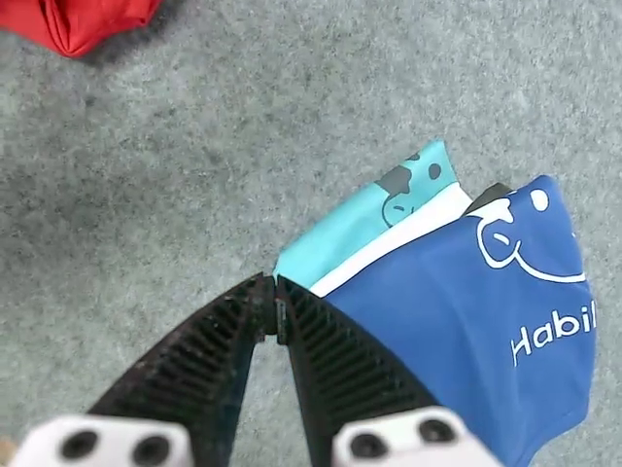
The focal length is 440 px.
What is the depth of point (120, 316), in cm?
26.9
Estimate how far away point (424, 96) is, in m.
0.293
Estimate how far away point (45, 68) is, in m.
0.237
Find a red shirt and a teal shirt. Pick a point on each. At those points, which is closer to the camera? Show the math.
Red shirt: pixel (70, 26), depth ≈ 22.5 cm
Teal shirt: pixel (404, 189), depth ≈ 28.4 cm
Compare the depths: 22.5 < 28.4
Closer: red shirt
